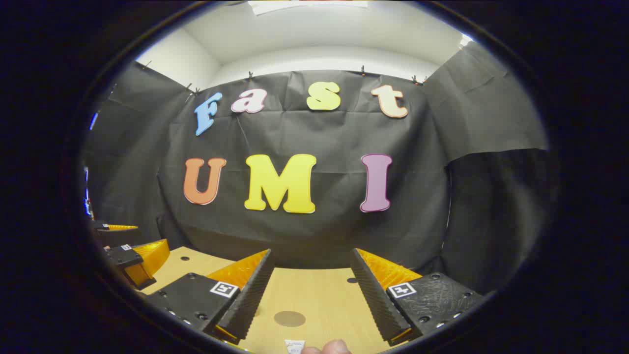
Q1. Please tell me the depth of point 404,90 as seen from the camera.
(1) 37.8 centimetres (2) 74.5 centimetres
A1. 2

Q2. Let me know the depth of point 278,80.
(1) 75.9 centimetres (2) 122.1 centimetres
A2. 1

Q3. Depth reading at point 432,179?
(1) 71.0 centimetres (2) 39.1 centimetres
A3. 1

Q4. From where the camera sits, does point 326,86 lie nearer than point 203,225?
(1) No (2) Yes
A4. 1

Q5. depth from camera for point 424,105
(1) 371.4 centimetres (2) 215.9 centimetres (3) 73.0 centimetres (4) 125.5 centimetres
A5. 3

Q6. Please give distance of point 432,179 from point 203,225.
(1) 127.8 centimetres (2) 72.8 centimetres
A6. 1

